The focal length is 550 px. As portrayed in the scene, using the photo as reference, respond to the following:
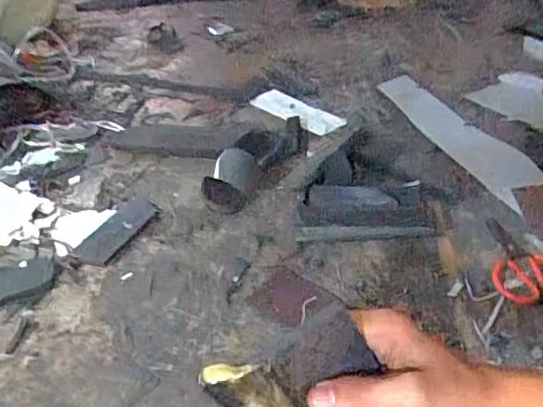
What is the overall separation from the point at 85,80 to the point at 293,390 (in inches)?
63.40

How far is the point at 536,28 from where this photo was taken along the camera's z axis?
149.3 cm

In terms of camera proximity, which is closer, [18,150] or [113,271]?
[113,271]

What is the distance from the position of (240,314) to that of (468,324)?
12.86 inches

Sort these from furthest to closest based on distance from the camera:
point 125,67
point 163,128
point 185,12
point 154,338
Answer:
point 185,12 → point 125,67 → point 163,128 → point 154,338

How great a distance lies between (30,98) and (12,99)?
2.26 inches

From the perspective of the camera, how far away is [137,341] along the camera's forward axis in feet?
2.668

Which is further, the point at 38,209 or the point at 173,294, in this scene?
the point at 38,209

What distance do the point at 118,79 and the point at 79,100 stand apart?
0.220 meters

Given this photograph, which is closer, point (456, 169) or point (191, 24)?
point (456, 169)

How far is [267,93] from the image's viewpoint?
4.693ft

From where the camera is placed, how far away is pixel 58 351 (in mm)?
826

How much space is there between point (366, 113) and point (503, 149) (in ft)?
1.127

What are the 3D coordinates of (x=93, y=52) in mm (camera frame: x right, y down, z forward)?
(-649, -550, 1999)

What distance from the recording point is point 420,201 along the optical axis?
3.236ft

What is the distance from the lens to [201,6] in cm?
196.4

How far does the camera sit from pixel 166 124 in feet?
4.723

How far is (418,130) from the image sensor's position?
46.49 inches

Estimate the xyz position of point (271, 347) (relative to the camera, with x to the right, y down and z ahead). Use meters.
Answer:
(0.001, 0.206, 0.788)

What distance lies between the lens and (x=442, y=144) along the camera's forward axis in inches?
45.02

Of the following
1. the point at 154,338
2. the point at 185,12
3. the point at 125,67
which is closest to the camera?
the point at 154,338

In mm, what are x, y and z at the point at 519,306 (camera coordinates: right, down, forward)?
(348, 144, 776)

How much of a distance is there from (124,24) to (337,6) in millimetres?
847
